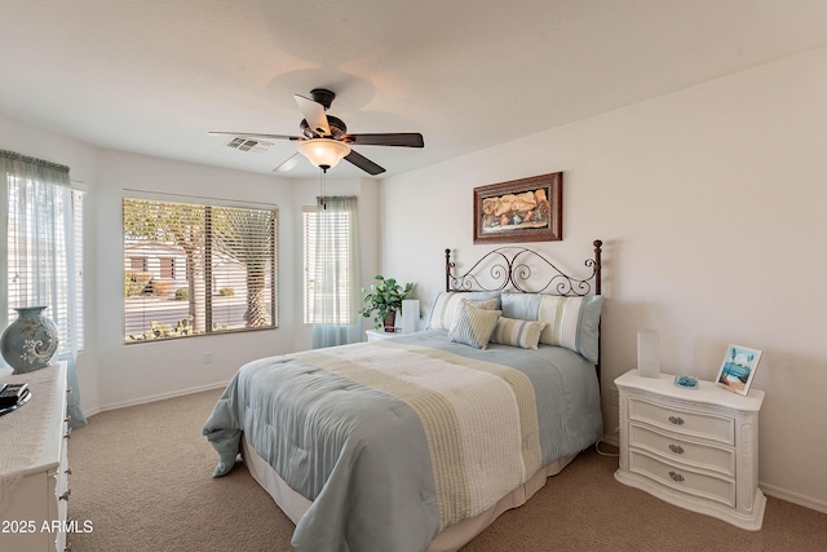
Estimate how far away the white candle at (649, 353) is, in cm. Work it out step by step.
Endpoints: (648, 329), (649, 377)
Actual size ~ 32.1 cm
Size in the image = sqrt((649 - 648)**2 + (377 - 329)**2) = 48 px
Focal length ~ 380 px
Distance = focal length * actual size / size in the image = 380 * 32.1 / 48 = 254.1 cm
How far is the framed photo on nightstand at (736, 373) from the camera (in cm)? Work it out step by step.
Endpoints: (748, 347), (731, 391)
Actual size ~ 28.0 cm
Size in the image = sqrt((748 - 731)**2 + (391 - 347)**2) = 47 px
Distance = focal length * actual size / size in the image = 380 * 28.0 / 47 = 226.4 cm
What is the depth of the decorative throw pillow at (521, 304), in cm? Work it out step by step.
Endpoints: (500, 304), (539, 307)
Actual size ~ 33.1 cm
Size in the image = sqrt((539 - 500)**2 + (307 - 304)**2) = 39 px
Distance = focal length * actual size / size in the image = 380 * 33.1 / 39 = 322.5 cm
